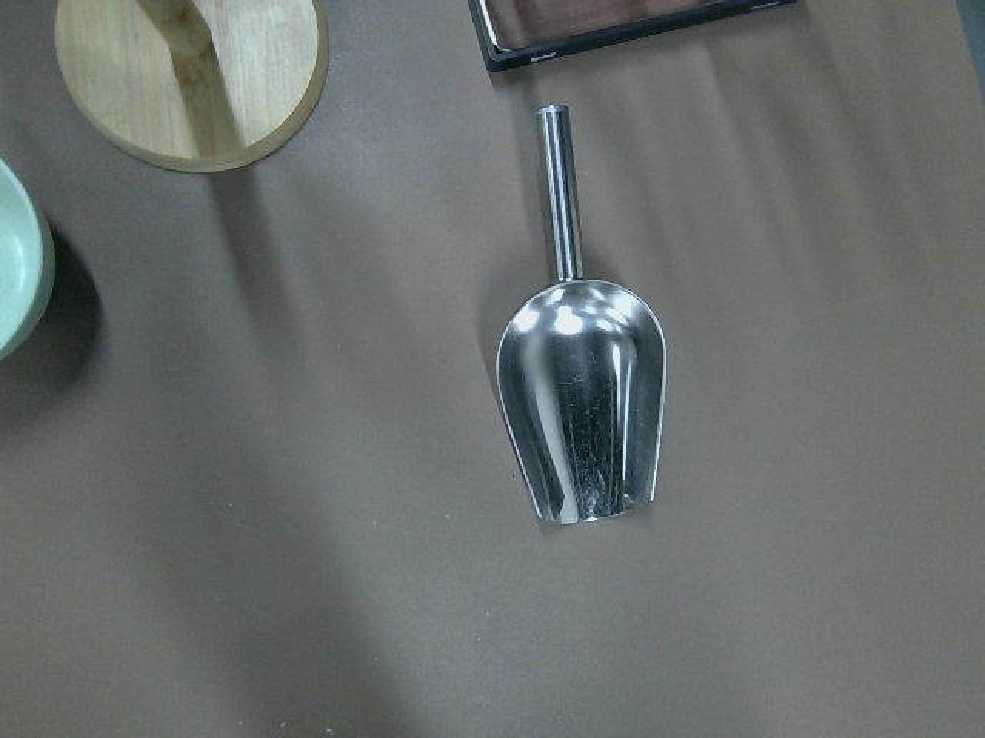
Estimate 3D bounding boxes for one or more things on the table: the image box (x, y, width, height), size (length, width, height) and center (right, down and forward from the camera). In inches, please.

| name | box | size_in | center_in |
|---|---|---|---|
| metal scoop | [497, 105, 169, 419] | [8.9, 3.7, 2.1] | [1.7, -0.9, 16.0] |

